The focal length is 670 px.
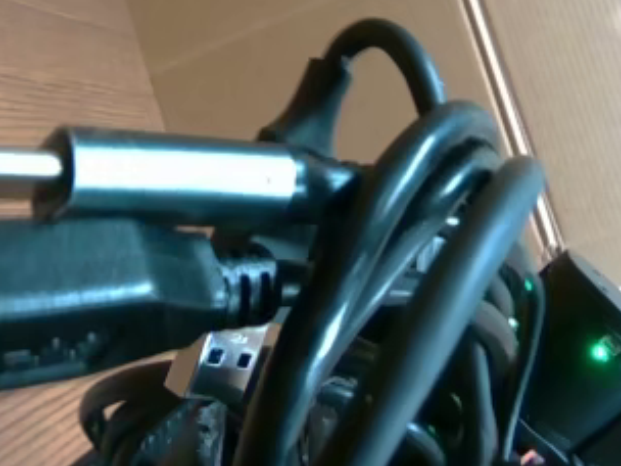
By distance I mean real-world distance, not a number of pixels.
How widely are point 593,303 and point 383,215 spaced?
16.9 centimetres

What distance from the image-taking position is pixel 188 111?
0.901 meters

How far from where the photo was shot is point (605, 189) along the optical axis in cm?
77.0

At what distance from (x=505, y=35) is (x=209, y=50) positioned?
14.95 inches

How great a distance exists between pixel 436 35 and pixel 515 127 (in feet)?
0.476

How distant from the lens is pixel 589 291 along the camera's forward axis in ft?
0.768

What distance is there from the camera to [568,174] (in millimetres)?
778

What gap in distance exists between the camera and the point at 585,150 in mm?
770

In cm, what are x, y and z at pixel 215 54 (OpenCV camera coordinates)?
(-12.8, -24.1, 88.0)

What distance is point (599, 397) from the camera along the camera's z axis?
0.786ft

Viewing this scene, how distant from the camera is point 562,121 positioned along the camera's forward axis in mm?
772

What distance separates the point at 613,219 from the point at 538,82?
0.586ft

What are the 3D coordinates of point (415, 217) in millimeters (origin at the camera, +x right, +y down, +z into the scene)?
(15, -2, 95)

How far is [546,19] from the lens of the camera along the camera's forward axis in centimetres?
76.2

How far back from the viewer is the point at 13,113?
626mm

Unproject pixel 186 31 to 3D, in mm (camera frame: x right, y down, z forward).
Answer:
(-169, -276, 889)
